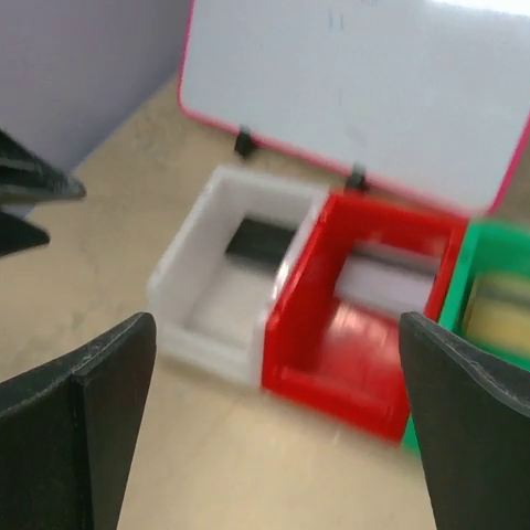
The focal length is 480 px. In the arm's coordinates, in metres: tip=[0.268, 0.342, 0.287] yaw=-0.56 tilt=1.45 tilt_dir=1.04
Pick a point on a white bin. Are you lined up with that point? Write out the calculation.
White bin: at (212, 297)
Spot straight below the gripper: (363, 470)
Offset right in the picture ≈ -0.140 m
Offset up in the picture ≈ 0.174 m
Picture right, in the arm's axes = (cos(yaw), sin(yaw)) = (cos(-0.56), sin(-0.56)) = (0.847, -0.531)
Picture up, in the arm's axes = (-sin(yaw), cos(yaw)) = (0.531, 0.847)
Move = offset right × picture right + offset up × picture up = -0.140 × (0.847, -0.531) + 0.174 × (0.531, 0.847) = (-0.026, 0.222) m
Goal = tip + move = (0.268, 0.342) + (-0.026, 0.222) = (0.242, 0.564) m
Distance to move = √((-0.026)² + 0.222²) = 0.224 m
Lined up (within 0.02 m)? 0.224 ≥ 0.02, so no
